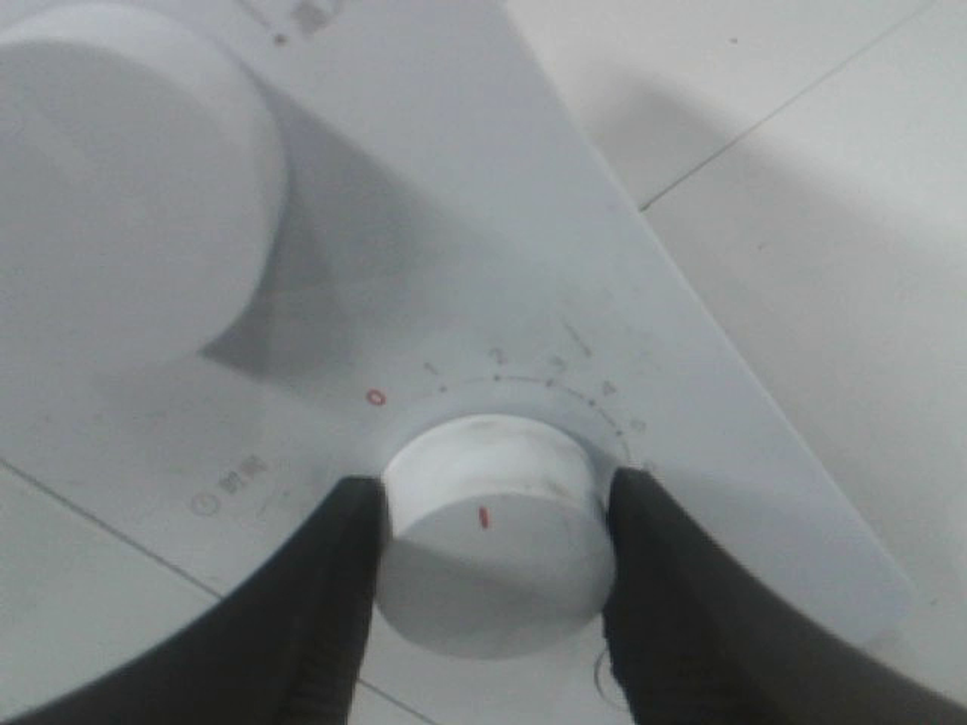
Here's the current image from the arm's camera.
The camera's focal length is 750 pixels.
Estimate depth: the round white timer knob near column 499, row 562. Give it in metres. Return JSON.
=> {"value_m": 0.108}
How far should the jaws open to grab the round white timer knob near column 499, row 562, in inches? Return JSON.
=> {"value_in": 1.2}
